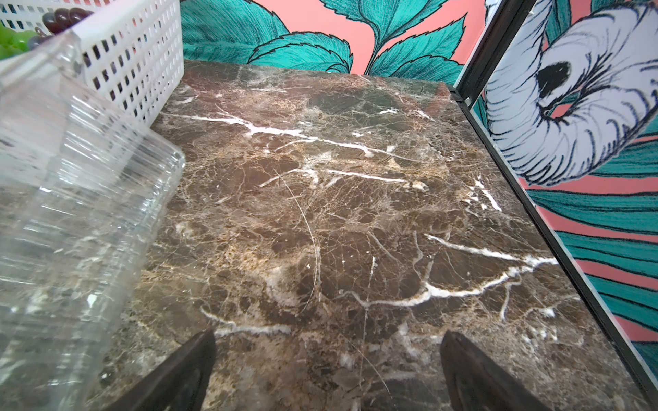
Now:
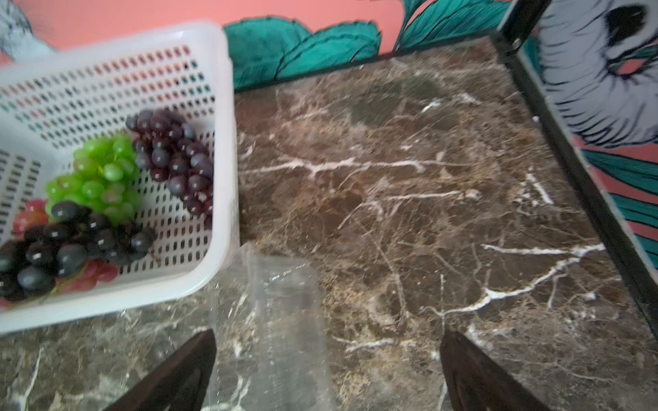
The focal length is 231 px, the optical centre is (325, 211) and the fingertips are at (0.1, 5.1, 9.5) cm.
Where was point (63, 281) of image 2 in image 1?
out of view
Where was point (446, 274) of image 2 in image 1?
[379, 257]
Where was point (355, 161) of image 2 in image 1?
[301, 133]
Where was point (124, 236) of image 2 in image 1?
out of view
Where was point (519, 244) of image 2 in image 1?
[467, 241]
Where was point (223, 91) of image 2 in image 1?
out of view
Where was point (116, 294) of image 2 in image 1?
out of view
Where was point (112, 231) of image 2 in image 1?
out of view
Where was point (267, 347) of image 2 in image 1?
[86, 308]
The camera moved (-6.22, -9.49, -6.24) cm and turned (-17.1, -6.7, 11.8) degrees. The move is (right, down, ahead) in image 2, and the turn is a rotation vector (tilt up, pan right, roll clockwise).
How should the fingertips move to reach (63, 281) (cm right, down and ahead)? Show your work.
Match in image 1: out of view, so can't triangulate
Estimated depth: about 21.3 cm
Right of the camera: about -24.2 cm
Down from the camera: about 6.0 cm
Offset = (right, down, depth) - fingertips = (-24.2, 6.0, 21.3) - (0.1, 5.1, 9.5) = (-24.3, 0.9, 11.8) cm
If I closed now, would that point be between the fingertips? no
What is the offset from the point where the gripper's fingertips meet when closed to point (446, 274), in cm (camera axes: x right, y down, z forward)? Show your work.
Match in image 1: (379, 257)
Lens distortion: small
With the camera's turn undone = (379, 257) rotated by (17.1, 6.7, -11.8) degrees = (409, 173)
Disparity in y = 173 - 274 = -101 px
Pixels from centre = 173 - 211 = -38 px
Depth = (focal length * move down - pixels from centre * move ahead) / disparity = (231 * (-9.49) - (-38) * (-6.24)) / (-101) = (-2192.19 - 237.12) / (-101) = -2429.31 / (-101) = 24.1 cm
Right of the camera: about 12.6 cm
Down from the camera: about 6.2 cm
Offset = (right, down, depth) - fingertips = (12.6, 6.2, 24.1) - (0.1, 5.1, 9.5) = (12.5, 1.1, 14.6) cm
If I closed now, would that point be between the fingertips? no
